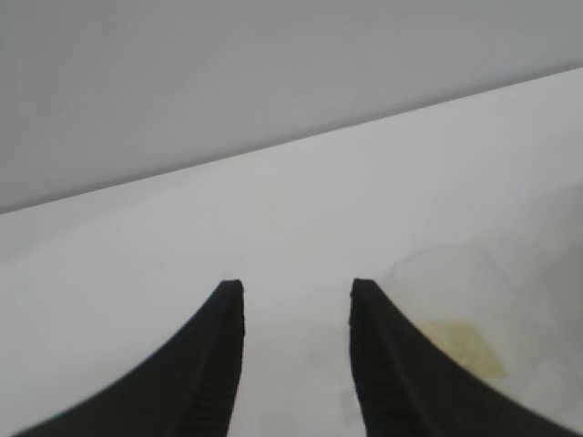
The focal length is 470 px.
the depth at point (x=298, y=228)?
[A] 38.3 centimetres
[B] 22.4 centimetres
A

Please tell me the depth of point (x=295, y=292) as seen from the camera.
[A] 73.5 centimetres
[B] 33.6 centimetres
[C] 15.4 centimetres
B

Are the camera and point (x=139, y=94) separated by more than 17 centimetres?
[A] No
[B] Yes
B

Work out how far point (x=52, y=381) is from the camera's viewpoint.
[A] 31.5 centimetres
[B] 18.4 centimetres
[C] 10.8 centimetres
A

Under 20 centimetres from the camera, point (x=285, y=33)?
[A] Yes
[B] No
B

